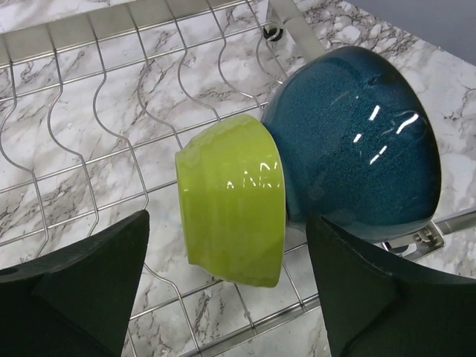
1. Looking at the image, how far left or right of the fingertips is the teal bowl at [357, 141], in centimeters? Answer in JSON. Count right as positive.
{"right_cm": 6.0}
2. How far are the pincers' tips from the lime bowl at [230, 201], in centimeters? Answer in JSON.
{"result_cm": 1.3}
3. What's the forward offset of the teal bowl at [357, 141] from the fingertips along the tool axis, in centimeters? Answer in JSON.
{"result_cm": 1.7}
